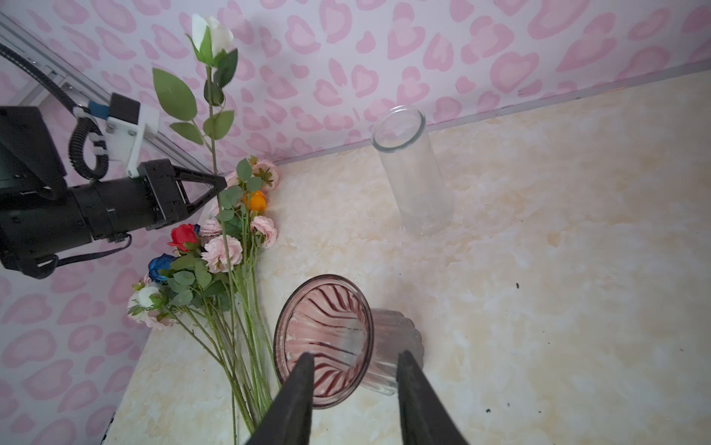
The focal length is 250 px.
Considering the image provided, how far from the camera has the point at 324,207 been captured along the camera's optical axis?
1.858 ft

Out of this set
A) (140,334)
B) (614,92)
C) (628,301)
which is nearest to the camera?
(628,301)

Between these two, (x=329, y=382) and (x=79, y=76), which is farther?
(x=79, y=76)

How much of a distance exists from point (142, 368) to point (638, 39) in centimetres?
111.9

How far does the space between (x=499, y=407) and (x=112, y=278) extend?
0.873 m

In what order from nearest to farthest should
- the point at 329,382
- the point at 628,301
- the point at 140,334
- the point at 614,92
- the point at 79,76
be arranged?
the point at 329,382 < the point at 628,301 < the point at 614,92 < the point at 79,76 < the point at 140,334

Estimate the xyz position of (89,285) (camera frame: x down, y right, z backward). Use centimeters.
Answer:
(14.0, -64.2, -60.4)

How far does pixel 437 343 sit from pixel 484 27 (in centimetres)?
46.0

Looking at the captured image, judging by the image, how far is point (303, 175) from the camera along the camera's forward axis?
645 millimetres

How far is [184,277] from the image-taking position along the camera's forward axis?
558 millimetres

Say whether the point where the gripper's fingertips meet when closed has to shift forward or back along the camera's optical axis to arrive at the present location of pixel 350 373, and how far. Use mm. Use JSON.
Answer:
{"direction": "forward", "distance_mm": 110}

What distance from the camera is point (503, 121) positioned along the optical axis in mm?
466

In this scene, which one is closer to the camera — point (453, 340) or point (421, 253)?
point (453, 340)

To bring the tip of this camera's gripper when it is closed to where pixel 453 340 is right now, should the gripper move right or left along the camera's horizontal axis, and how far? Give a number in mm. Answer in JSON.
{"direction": "right", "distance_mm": 142}

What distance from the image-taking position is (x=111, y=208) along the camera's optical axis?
25.8 centimetres

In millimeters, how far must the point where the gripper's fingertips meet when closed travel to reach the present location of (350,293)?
126

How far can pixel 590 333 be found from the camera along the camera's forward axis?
0.295m

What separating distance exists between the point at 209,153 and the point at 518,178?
82.2 centimetres

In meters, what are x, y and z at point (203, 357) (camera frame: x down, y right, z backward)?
(0.265, -0.320, -0.528)

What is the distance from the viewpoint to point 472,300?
0.362 m

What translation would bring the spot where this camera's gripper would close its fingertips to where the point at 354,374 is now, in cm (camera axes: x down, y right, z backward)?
(5.9, 0.2, -9.8)

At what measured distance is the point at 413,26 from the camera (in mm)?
407

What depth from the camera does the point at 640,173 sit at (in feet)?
1.122

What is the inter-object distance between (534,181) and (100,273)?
0.967m

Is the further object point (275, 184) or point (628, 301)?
point (275, 184)

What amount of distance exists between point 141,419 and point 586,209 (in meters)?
0.894

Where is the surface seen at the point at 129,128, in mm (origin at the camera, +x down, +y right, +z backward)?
(-102, -257, -285)
